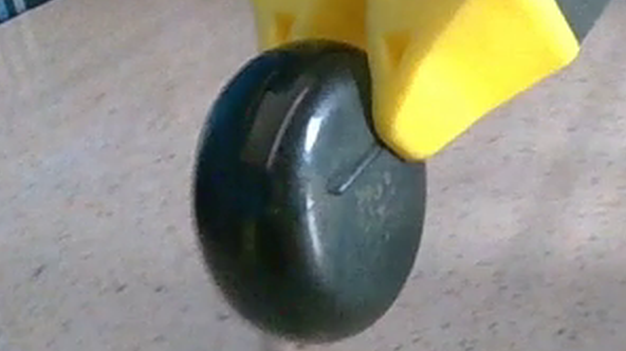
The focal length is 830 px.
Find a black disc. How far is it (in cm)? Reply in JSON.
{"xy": [309, 212], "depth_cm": 11.7}
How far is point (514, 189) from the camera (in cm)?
39.0
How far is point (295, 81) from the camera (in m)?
0.12
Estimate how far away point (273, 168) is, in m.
0.12
